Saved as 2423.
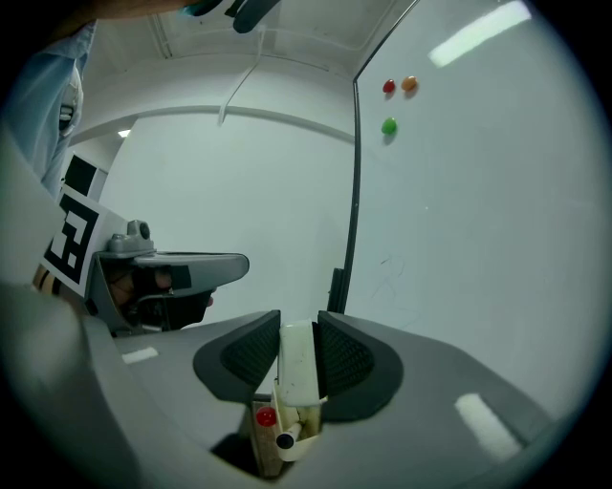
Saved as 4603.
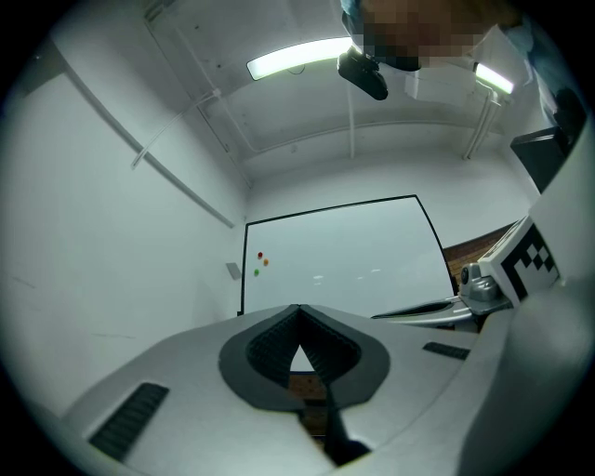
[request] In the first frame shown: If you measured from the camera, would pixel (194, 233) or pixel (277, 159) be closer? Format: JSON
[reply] {"result": "pixel (194, 233)"}
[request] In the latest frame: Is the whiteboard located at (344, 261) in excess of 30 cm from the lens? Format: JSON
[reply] {"result": true}
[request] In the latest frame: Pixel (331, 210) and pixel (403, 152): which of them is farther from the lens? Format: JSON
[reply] {"result": "pixel (403, 152)"}
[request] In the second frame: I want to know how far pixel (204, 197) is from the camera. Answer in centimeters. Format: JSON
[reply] {"result_cm": 123.3}
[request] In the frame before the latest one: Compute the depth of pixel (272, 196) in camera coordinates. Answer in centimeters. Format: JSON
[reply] {"result_cm": 83.2}
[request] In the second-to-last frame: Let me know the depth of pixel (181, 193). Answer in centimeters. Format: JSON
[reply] {"result_cm": 70.8}
